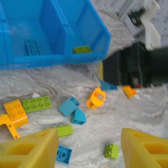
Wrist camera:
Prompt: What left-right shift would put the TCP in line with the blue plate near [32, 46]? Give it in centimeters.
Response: 16.4 centimeters to the left

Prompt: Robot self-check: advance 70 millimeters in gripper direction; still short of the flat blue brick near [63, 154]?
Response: yep

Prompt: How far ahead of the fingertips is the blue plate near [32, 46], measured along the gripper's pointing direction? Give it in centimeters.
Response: approximately 33.1 centimeters

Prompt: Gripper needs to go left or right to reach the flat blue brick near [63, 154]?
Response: left

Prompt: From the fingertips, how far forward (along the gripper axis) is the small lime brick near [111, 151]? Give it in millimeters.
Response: approximately 165 millimeters

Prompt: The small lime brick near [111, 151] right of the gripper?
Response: yep

